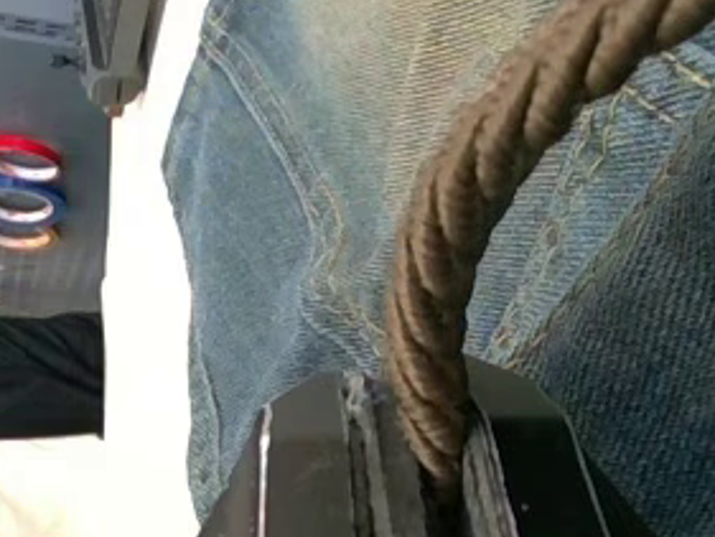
Depth of the spot at column 288, row 413 from the viewer? (Unit: inches) roughly 3 inches
Depth of the spot at column 21, row 202 from the viewer? (Unit: inches) roughly 45 inches
Depth of the spot at column 72, row 408 from the viewer? (Unit: inches) roughly 38 inches
Depth of the spot at column 276, row 6 from the viewer? (Unit: inches) roughly 10 inches
